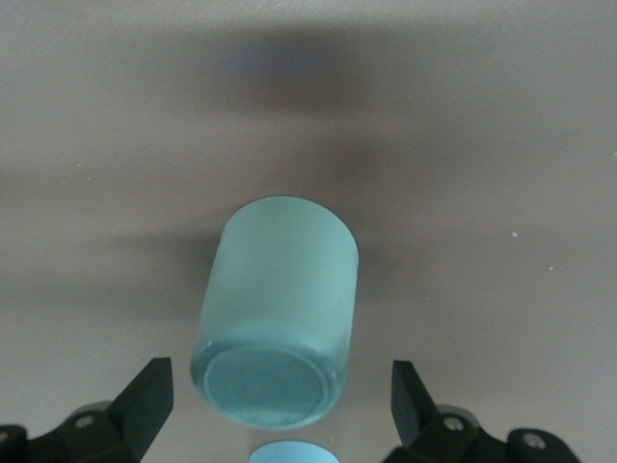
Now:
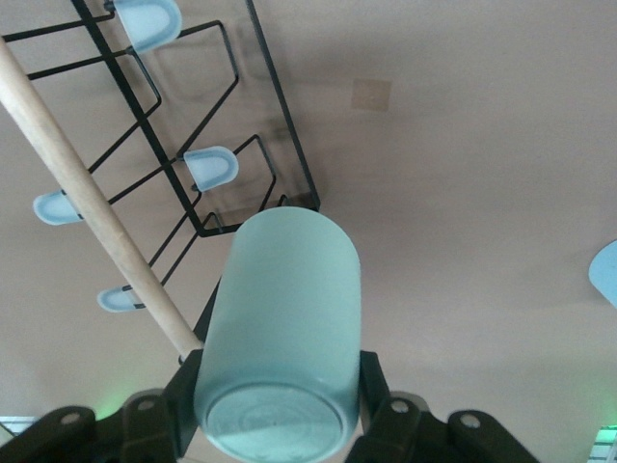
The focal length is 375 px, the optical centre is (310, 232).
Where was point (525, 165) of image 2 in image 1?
[130, 366]
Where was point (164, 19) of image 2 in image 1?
out of view
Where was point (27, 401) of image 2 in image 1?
out of view
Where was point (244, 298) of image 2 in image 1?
moved
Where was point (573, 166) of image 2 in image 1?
[184, 374]
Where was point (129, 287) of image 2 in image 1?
out of view
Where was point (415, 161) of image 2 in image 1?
out of view
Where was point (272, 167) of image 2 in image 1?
out of view
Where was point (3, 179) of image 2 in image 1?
out of view
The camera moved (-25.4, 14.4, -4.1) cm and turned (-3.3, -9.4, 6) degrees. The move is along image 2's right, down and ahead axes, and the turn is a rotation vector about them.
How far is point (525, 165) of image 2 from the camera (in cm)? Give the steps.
In image 1: (130, 366)
Lens distortion: small
Without the rotation = (130, 366) rotated by (3.3, 9.4, -6) degrees = (216, 349)
Shift in x = 216 − 525 = -309 px
Pixels from centre = 216 − 310 = -94 px
Depth = (focal length × move right − pixels from centre × move ahead) ÷ shift = (375 × (-25.4) − (-94) × (-4.1)) ÷ (-309) = (-9525 − 385.4) ÷ (-309) = -9910.4 ÷ (-309) = 32.1 cm
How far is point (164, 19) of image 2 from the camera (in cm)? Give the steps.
In image 1: out of view, so can't triangulate
Depth by eye ≈ 15.2 cm
